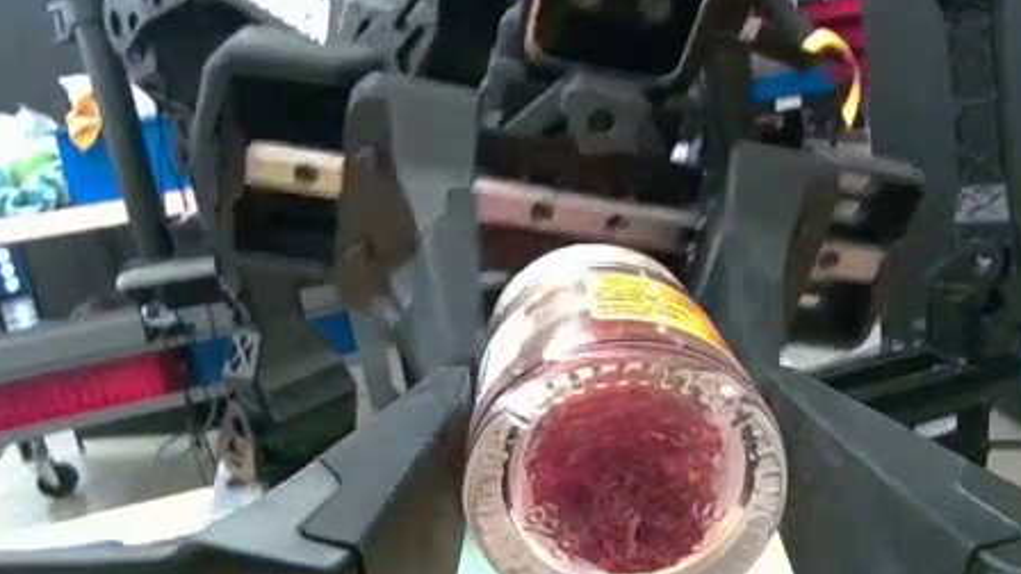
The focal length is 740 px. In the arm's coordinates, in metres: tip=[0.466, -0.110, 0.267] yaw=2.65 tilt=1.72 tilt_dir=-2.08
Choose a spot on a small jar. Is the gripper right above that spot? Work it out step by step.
Small jar: pixel (625, 449)
Going straight down, the gripper lands at: (616, 411)
Gap right in the picture ≈ -0.001 m
Gap up in the picture ≈ -0.024 m
Picture right, in the arm's axes = (cos(yaw), sin(yaw)) = (cos(2.65), sin(2.65)) = (-0.882, 0.472)
Picture up, in the arm's axes = (-sin(yaw), cos(yaw)) = (-0.472, -0.882)
Move = gap right × picture right + gap up × picture up = -0.001 × (-0.882, 0.472) + (-0.024) × (-0.472, -0.882) = (0.012, 0.021) m
Target = tip + move = (0.466, -0.110) + (0.012, 0.021) = (0.478, -0.089) m
Length of the move = √(0.012² + 0.021²) = 0.024 m
Lined up (within 0.02 m)? 0.024 ≥ 0.02, so no
